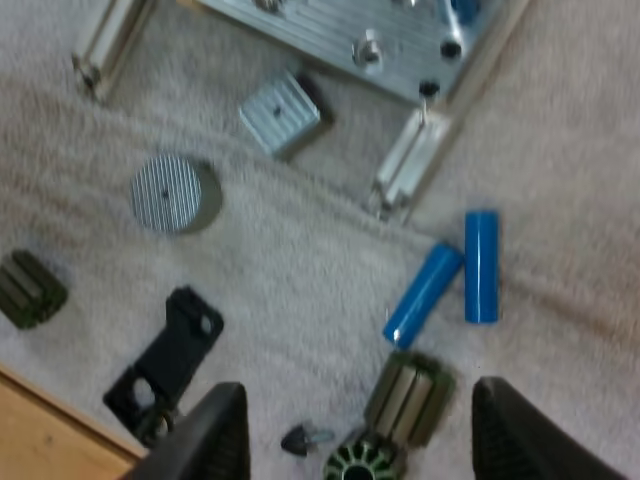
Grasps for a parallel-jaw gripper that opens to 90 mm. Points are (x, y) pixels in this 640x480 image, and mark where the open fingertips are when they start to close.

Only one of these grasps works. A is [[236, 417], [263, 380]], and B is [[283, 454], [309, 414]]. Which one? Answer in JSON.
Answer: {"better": "B", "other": "misses"}

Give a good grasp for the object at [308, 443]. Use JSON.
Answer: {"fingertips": [[278, 470], [323, 405]]}

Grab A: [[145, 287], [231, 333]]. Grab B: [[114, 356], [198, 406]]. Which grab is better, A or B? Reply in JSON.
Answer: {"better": "B", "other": "off_balance"}

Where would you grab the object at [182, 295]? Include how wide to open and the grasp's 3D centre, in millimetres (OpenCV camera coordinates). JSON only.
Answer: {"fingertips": [[136, 340], [201, 391]], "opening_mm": 57, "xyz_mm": [-104, 76, 399]}

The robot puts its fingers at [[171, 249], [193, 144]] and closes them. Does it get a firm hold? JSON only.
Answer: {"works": true}

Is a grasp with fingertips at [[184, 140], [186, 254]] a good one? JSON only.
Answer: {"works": true}

